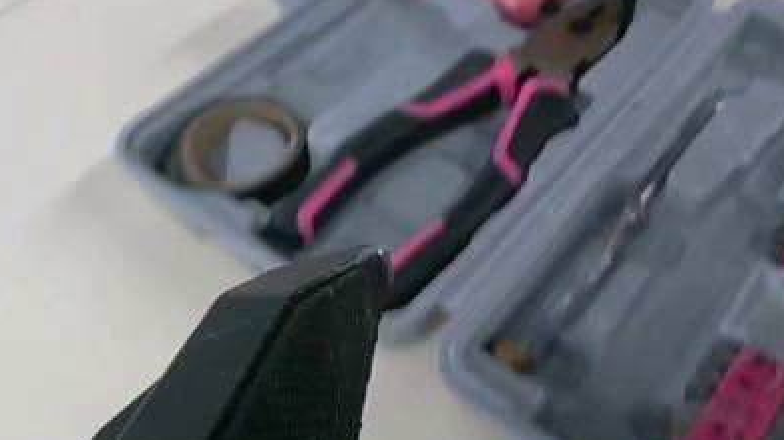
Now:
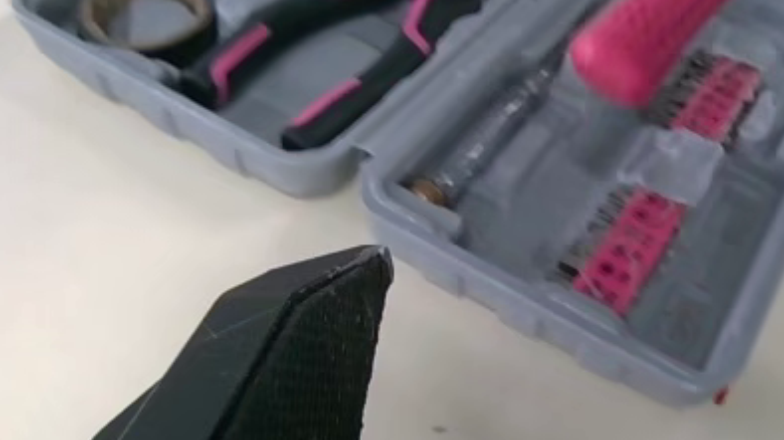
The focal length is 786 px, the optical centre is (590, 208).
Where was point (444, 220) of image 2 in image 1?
[526, 393]
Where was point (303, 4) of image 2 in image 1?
[393, 130]
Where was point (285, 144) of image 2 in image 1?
hidden
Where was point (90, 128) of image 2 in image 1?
[186, 277]
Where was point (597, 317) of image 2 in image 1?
out of view
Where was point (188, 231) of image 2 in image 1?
hidden
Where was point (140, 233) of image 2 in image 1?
hidden
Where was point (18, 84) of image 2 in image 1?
[124, 230]
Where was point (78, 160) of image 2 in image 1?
[173, 314]
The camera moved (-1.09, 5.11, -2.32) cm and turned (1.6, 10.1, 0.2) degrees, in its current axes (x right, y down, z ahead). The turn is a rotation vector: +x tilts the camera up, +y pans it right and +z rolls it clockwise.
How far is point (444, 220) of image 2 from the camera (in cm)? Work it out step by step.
In image 1: (526, 393)
Lens distortion: small
Corrected for the turn = (526, 393) rotated by (-1.6, -10.1, -0.2) degrees = (383, 423)
Shift in y = 423 - 220 = 203 px
Pixels from centre = 423 - 208 = 215 px
Depth = (focal length * move down - pixels from centre * move ahead) / shift = (786 * 5.11 - 215 * (-2.32)) / 203 = (4016.46 - (-498.8)) / 203 = 4515.26 / 203 = 22.2 cm
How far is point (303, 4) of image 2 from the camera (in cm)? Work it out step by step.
In image 1: (393, 130)
Lens distortion: small
Corrected for the turn = (393, 130) rotated by (-1.6, -10.1, -0.2) degrees = (238, 149)
Shift in y = 149 - 4 = 145 px
Pixels from centre = 149 - 208 = -59 px
Depth = (focal length * move down - pixels from centre * move ahead) / shift = (786 * 5.11 - (-59) * (-2.32)) / 145 = (4016.46 - 136.88) / 145 = 3879.58 / 145 = 26.8 cm
